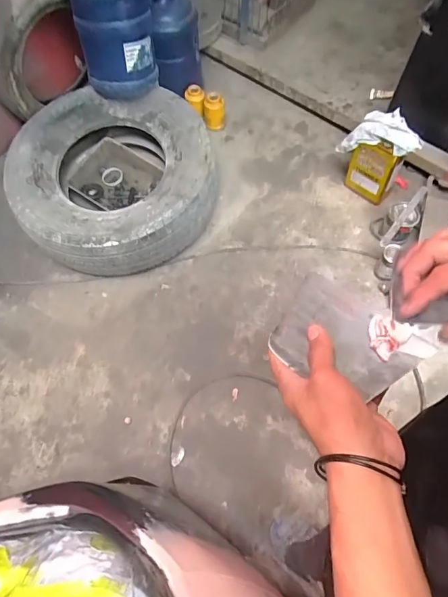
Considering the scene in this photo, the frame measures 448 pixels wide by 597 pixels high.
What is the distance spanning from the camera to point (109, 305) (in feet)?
4.813

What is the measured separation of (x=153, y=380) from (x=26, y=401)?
1.297 ft

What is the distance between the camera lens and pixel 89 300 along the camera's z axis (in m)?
1.467

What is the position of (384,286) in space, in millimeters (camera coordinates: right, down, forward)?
(550, -42, 1443)

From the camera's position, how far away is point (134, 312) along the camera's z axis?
146.3cm

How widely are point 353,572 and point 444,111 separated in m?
1.439

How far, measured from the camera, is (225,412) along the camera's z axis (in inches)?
51.23

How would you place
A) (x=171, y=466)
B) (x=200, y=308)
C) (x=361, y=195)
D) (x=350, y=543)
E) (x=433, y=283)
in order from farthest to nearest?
(x=361, y=195)
(x=200, y=308)
(x=171, y=466)
(x=433, y=283)
(x=350, y=543)

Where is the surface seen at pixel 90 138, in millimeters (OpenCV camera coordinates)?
(-472, -563, 1484)

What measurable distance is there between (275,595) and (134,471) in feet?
2.341

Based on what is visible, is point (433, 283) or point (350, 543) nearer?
point (350, 543)

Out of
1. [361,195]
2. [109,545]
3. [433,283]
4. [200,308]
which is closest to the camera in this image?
[433,283]

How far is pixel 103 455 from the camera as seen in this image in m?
1.264

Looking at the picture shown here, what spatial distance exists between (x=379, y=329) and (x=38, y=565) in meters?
0.493

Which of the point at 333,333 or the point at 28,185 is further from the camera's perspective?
the point at 28,185

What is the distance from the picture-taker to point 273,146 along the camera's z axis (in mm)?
1644

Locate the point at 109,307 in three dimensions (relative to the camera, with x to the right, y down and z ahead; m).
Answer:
(-0.398, 0.032, 1.465)

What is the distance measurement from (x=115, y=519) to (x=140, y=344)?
0.843 metres

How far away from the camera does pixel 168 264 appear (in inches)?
58.80

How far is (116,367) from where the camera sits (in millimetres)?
1357

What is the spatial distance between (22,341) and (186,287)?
58.5 centimetres

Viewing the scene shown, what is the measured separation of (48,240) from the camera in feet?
4.332

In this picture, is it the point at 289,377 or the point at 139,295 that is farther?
the point at 139,295
